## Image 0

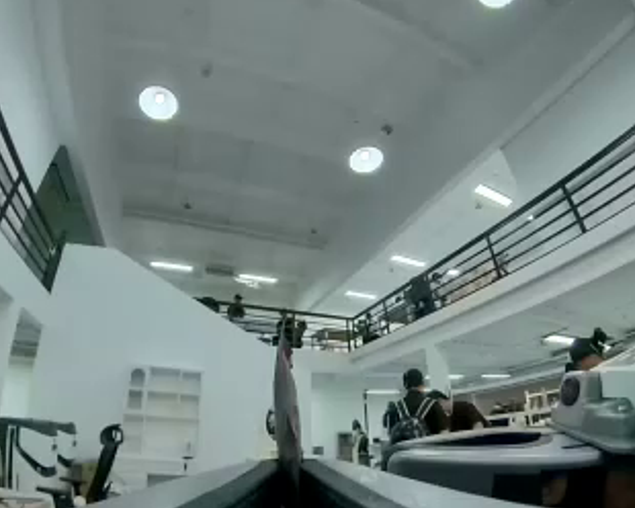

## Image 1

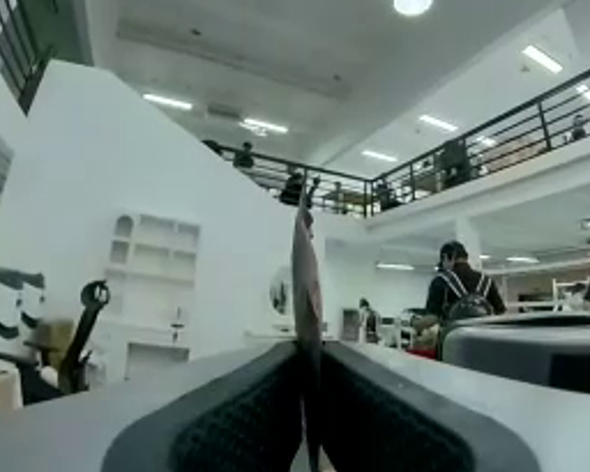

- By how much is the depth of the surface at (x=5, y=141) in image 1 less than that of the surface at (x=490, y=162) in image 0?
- 3.19 m
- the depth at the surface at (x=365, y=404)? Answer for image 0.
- 7.79 m
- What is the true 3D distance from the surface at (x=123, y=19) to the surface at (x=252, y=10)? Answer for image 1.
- 2.90 m
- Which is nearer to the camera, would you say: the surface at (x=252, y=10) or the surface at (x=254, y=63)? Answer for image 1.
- the surface at (x=252, y=10)
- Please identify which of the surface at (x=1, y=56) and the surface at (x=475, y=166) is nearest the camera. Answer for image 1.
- the surface at (x=1, y=56)
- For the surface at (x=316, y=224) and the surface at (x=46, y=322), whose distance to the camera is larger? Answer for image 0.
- the surface at (x=316, y=224)
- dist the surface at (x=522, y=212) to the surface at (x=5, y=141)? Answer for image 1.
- 7.14 m
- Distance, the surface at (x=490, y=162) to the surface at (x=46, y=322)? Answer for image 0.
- 8.93 m
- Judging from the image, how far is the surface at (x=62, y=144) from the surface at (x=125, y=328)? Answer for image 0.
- 3.32 m
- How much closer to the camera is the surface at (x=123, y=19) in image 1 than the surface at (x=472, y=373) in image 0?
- 1.52 m
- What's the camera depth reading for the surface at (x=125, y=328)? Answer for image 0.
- 4.06 m
